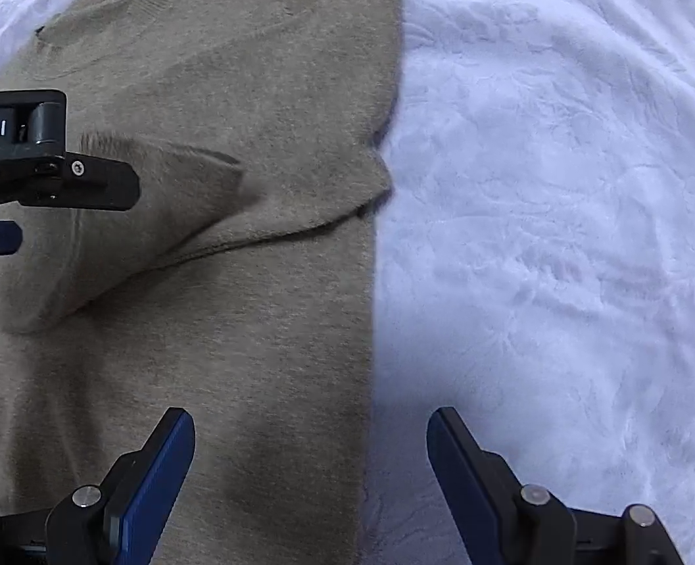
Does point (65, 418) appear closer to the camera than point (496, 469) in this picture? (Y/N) N
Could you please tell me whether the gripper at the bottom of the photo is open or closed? Open
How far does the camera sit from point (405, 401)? The depth is 0.175 meters.
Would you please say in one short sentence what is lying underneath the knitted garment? A pale, whitish-lavender cloth is under the garment.
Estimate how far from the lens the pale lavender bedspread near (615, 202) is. It's about 0.182 meters away.
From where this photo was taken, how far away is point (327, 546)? Around 0.158 meters.
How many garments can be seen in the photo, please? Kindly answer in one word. One
